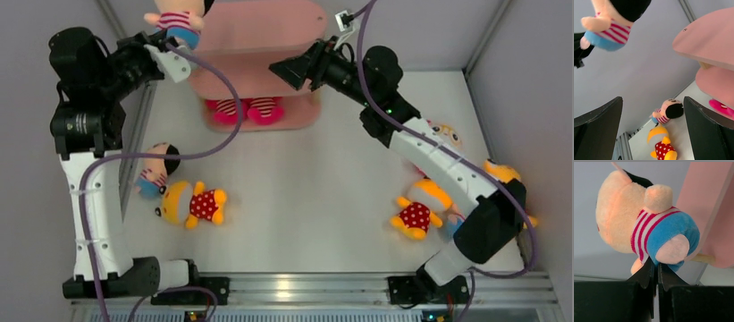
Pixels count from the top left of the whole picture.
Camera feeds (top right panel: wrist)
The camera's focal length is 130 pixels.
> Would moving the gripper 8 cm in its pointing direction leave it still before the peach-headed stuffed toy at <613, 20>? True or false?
true
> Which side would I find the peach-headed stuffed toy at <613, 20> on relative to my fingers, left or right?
Going by the photo, left.
